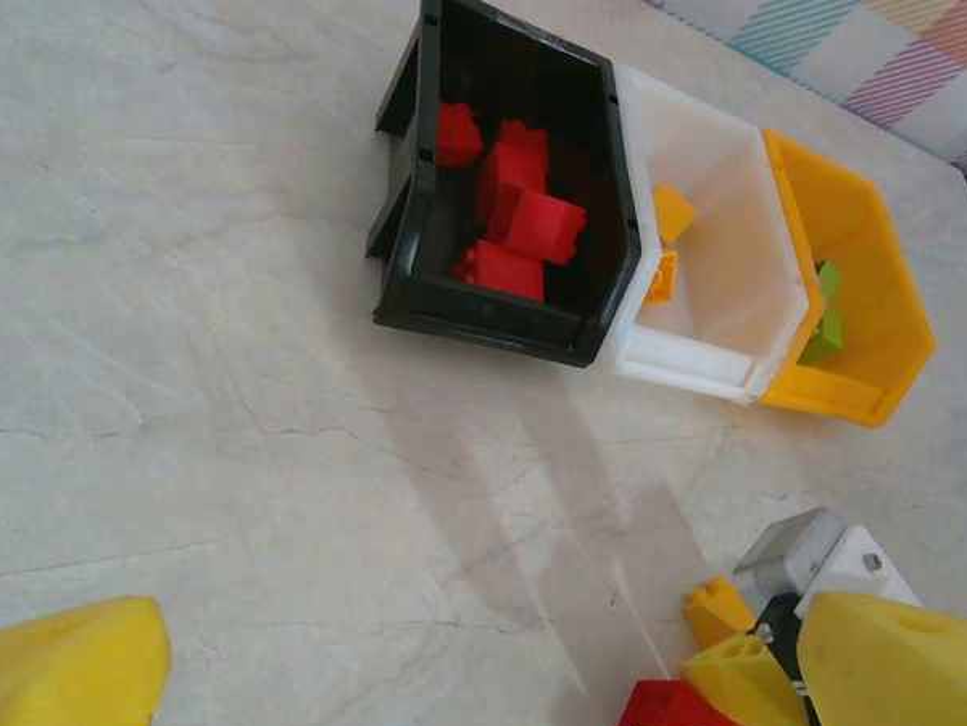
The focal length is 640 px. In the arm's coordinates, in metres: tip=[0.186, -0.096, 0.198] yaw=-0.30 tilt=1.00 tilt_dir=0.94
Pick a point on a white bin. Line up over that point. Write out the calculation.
White bin: pixel (738, 226)
Spot straight below the gripper: (260, 678)
Error right in the picture ≈ 0.253 m
Error up in the picture ≈ 0.269 m
Picture right, in the arm's axes = (cos(yaw), sin(yaw)) = (cos(-0.30), sin(-0.30)) = (0.955, -0.296)
Picture up, in the arm's axes = (-sin(yaw), cos(yaw)) = (0.296, 0.955)
Move = error right · picture right + error up · picture up = 0.253 · (0.955, -0.296) + 0.269 · (0.296, 0.955) = (0.321, 0.182) m
Target = tip + move = (0.186, -0.096) + (0.321, 0.182) = (0.507, 0.086) m
Length of the move = √(0.321² + 0.182²) = 0.369 m
Lined up before moving (within 0.02 m)? 0.369 ≥ 0.02, so no
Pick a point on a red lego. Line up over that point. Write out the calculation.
Red lego: pixel (460, 144)
Spot straight below the gripper: (260, 678)
Error right in the picture ≈ 0.069 m
Error up in the picture ≈ 0.286 m
Picture right, in the arm's axes = (cos(yaw), sin(yaw)) = (cos(-0.30), sin(-0.30)) = (0.955, -0.296)
Picture up, in the arm's axes = (-sin(yaw), cos(yaw)) = (0.296, 0.955)
Move = error right · picture right + error up · picture up = 0.069 · (0.955, -0.296) + 0.286 · (0.296, 0.955) = (0.151, 0.253) m
Target = tip + move = (0.186, -0.096) + (0.151, 0.253) = (0.337, 0.157) m
Length of the move = √(0.151² + 0.253²) = 0.295 m
Lined up before moving (within 0.02 m)? 0.295 ≥ 0.02, so no
